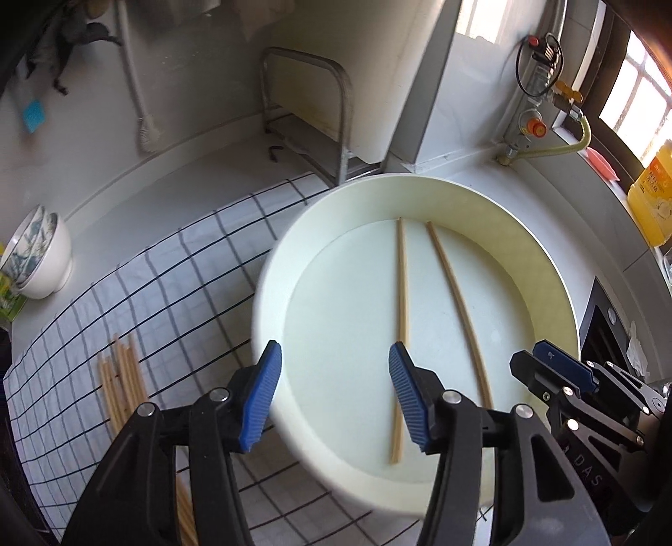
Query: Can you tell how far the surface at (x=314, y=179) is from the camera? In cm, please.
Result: It's 28.7 cm away.
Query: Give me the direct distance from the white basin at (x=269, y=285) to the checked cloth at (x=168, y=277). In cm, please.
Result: Looks like 16.0 cm.
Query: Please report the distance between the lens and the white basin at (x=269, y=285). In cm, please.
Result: Depth: 16.5 cm.
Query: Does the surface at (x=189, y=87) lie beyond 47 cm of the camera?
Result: no
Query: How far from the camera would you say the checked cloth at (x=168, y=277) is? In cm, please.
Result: Roughly 24.2 cm.
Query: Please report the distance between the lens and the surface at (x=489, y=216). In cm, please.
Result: Looks like 23.6 cm.
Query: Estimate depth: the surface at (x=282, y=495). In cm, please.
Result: It's about 15.9 cm away.
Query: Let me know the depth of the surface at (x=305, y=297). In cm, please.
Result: About 22.1 cm.
